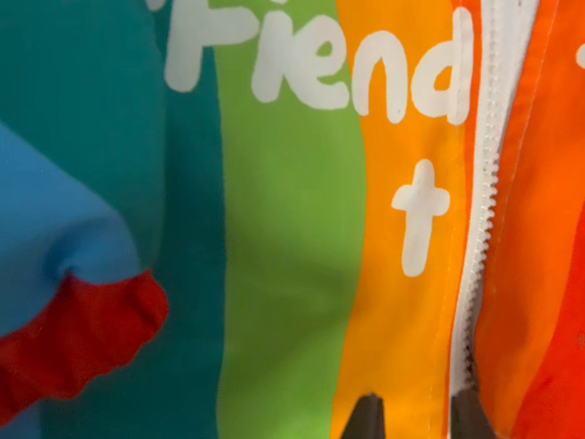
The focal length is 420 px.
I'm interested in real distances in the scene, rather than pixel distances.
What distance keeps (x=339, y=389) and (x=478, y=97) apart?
93mm

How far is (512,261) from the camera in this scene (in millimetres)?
119

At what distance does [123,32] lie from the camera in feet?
0.275

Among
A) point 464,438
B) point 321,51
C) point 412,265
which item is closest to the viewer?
point 464,438

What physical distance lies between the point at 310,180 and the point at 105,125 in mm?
46

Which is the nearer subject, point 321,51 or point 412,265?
point 321,51

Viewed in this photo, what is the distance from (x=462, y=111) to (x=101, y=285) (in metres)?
0.098

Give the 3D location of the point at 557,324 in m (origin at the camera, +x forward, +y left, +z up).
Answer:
(0.112, -0.078, -0.030)

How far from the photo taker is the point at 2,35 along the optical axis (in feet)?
0.254

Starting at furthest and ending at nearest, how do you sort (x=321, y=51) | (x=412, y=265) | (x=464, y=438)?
1. (x=412, y=265)
2. (x=321, y=51)
3. (x=464, y=438)

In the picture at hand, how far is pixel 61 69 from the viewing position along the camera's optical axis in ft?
0.262

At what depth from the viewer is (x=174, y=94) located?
0.331 feet

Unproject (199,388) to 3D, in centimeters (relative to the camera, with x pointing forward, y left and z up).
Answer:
(11.8, 2.1, -3.8)

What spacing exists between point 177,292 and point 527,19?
12.5cm

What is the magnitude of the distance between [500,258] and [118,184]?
0.336 ft

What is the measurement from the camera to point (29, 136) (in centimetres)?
7.8

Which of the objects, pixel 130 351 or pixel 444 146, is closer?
pixel 130 351

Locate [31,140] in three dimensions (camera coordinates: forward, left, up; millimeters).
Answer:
(78, 38, 12)

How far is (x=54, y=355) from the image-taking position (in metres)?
0.086

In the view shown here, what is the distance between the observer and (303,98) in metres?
0.105

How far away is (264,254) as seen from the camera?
113 millimetres

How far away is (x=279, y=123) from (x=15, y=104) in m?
0.048
